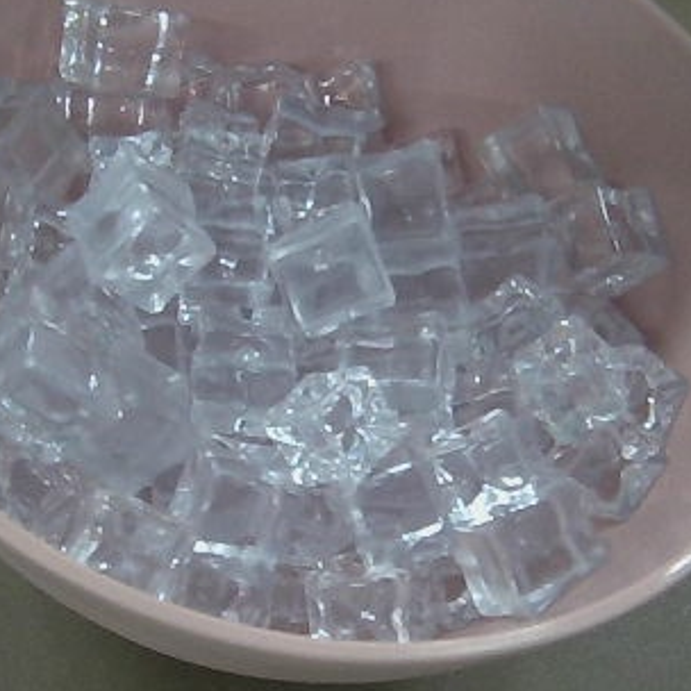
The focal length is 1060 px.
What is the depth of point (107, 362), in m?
0.22
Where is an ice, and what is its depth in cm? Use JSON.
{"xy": [323, 262], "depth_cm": 23.6}
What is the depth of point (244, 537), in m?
0.21
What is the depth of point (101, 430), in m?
0.21
